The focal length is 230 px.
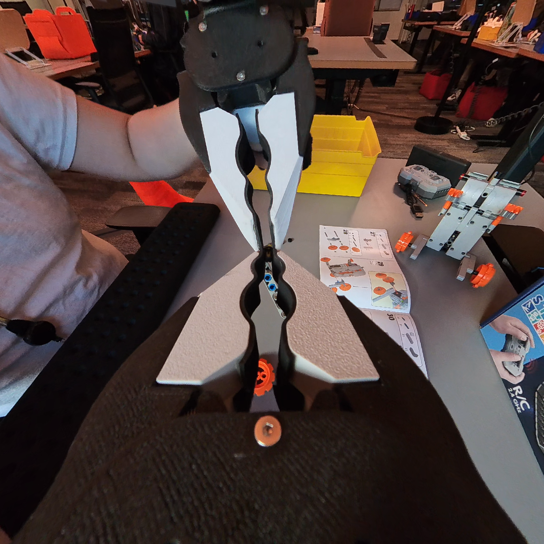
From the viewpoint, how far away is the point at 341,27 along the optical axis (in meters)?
2.018

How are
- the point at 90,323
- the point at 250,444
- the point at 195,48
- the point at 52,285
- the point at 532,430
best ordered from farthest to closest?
1. the point at 52,285
2. the point at 90,323
3. the point at 532,430
4. the point at 195,48
5. the point at 250,444

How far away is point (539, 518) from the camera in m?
0.191

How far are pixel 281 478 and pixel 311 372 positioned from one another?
1.08 inches

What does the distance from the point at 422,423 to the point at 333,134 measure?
0.681m

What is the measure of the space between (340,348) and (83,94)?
3.177 meters

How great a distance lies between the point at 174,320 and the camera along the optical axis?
8.4cm

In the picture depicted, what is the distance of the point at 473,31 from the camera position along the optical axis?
2059 mm

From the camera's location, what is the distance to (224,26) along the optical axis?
0.146 metres

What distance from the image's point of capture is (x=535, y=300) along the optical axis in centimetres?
23.3

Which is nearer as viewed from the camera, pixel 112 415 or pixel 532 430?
pixel 112 415

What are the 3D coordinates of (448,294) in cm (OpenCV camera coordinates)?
(26.3, 3.3, 34.0)

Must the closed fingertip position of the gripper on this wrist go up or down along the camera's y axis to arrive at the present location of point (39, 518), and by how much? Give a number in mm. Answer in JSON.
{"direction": "down", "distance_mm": 58}

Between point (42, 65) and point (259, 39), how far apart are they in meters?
3.037

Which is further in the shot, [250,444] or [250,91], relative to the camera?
[250,91]

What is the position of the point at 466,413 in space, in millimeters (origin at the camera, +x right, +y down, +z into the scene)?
(206, 149, 241)

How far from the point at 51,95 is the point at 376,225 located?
1.765ft

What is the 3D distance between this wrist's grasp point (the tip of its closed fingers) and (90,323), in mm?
285

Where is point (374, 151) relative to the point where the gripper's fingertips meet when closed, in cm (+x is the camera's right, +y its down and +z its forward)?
(20.6, -22.8, 30.4)

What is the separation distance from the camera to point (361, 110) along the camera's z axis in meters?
3.173

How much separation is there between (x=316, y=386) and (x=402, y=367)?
0.026 m

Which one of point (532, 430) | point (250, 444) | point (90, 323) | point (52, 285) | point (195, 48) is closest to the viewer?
point (250, 444)

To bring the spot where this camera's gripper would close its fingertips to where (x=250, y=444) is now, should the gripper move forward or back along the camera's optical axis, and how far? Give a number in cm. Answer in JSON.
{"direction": "back", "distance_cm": 10.5}

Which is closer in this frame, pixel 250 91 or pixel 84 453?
pixel 84 453

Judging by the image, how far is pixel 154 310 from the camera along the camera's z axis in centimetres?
30.8

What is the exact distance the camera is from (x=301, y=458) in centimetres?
4.6

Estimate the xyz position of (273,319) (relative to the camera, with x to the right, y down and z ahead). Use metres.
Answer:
(0.002, 0.066, 0.319)
